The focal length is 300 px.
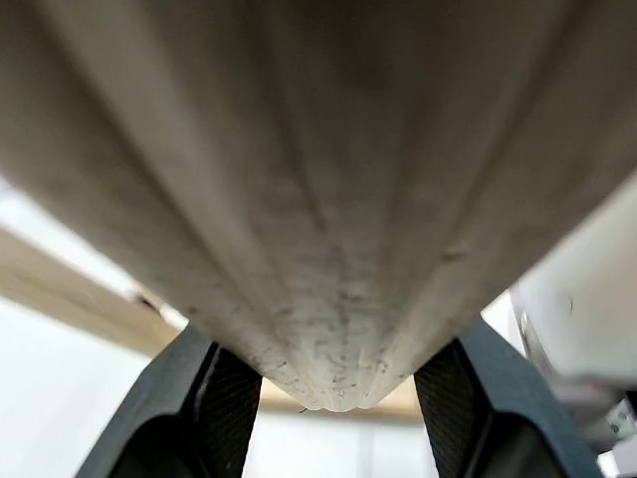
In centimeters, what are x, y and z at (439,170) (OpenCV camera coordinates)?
(1.3, -1.0, 3.4)

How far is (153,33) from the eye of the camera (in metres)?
0.026

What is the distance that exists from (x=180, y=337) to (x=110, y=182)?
4.2 cm

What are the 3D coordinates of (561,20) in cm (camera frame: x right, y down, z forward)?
(2.0, -2.0, 2.5)

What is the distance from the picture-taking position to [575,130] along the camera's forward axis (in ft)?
0.103

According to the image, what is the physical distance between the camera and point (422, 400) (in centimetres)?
7.9

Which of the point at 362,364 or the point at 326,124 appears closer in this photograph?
the point at 326,124

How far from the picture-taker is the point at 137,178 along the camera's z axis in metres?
0.035

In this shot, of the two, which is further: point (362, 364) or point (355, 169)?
point (362, 364)

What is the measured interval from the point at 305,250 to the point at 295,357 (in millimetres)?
35

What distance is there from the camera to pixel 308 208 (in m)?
0.037

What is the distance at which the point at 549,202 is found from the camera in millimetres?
37

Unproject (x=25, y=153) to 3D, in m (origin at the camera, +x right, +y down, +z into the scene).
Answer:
(-0.032, -0.011, 0.032)

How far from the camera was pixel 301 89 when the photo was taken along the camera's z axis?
0.093 feet

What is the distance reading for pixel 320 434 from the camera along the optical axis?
0.837 ft

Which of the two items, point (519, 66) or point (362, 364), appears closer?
point (519, 66)

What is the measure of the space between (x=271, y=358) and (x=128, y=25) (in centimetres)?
6.1

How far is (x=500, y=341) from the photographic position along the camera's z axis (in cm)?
6.4
